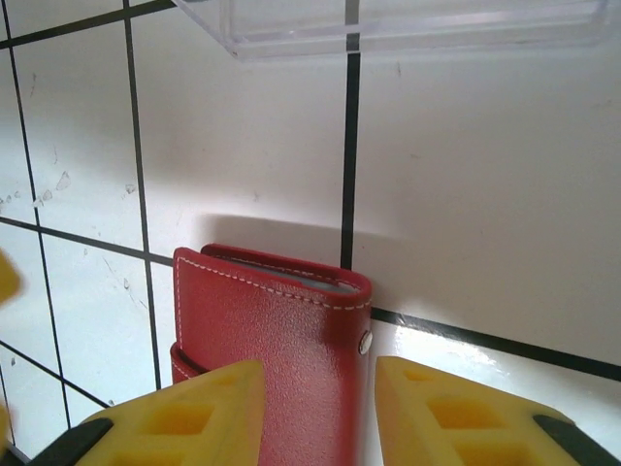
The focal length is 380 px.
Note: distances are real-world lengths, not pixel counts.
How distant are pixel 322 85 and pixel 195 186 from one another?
0.065m

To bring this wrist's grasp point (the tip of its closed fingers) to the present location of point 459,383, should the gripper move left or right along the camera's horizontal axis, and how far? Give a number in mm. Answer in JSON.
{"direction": "right", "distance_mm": 27}

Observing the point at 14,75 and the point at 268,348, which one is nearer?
the point at 268,348

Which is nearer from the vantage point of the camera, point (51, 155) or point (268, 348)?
point (268, 348)

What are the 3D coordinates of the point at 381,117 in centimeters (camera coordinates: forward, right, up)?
(10.6, 2.0, 3.3)

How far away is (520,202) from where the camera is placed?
92 mm

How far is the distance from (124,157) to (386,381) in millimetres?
147

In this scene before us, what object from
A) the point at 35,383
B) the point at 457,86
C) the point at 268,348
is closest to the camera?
the point at 457,86

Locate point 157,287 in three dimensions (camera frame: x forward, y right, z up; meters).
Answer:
(0.174, -0.070, -0.023)

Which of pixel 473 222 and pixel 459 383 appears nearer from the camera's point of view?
pixel 459 383

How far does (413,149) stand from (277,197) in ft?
0.159

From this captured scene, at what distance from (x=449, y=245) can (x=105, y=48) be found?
0.526 ft

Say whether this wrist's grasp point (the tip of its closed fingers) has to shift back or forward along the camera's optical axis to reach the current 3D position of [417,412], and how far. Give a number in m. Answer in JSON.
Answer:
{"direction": "back", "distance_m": 0.029}

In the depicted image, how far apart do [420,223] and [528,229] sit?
26 millimetres

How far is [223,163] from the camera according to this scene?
139mm

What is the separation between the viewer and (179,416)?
71mm

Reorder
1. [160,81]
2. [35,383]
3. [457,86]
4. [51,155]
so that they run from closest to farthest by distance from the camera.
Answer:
1. [457,86]
2. [160,81]
3. [51,155]
4. [35,383]

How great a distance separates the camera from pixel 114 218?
181 millimetres

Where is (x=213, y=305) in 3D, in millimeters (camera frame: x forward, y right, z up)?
(125, -31, -22)

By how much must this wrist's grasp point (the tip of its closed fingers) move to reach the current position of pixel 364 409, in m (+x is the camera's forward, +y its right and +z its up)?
(0.023, 0.014, -0.018)

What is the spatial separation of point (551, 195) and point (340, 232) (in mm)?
57

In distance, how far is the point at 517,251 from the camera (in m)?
0.095

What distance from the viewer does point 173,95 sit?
0.146m

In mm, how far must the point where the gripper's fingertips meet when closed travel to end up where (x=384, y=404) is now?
18

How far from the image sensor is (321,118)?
11.5 cm

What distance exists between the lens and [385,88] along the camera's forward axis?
0.104 metres

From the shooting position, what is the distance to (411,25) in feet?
0.317
